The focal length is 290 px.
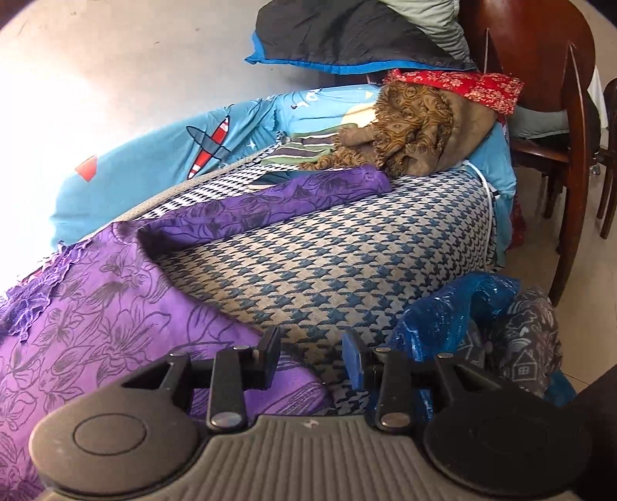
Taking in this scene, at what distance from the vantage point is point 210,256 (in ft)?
1.148

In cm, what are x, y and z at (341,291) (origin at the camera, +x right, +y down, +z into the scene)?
(3.1, 2.3, 27.8)

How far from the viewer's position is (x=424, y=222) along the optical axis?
13.88 inches

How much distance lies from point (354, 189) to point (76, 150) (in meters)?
0.649

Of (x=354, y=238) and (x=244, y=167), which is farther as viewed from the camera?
(x=244, y=167)

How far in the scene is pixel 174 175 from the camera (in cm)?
59.3

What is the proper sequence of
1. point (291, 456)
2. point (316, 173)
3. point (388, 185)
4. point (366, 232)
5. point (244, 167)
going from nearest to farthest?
point (291, 456)
point (366, 232)
point (388, 185)
point (316, 173)
point (244, 167)

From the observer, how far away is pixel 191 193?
56.2cm

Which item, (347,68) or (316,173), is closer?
(316,173)

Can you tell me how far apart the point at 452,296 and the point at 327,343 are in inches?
5.21

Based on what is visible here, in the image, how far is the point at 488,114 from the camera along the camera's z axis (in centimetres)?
37.1

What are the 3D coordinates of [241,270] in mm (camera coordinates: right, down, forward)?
(-75, 3, 313)

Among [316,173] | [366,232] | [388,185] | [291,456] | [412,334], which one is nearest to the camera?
[291,456]

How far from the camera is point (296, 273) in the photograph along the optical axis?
29.9 centimetres

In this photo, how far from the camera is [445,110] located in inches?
15.38

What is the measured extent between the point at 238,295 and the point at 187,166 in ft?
1.563

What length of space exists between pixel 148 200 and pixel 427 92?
59.9 centimetres

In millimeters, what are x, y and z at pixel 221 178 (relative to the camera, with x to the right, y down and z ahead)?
(-198, -201, 610)

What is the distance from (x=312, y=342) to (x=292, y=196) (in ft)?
0.866

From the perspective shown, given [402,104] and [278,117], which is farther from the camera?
[278,117]

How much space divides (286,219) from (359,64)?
1.381 feet

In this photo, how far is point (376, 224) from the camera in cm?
35.0

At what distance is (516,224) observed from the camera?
1.948ft
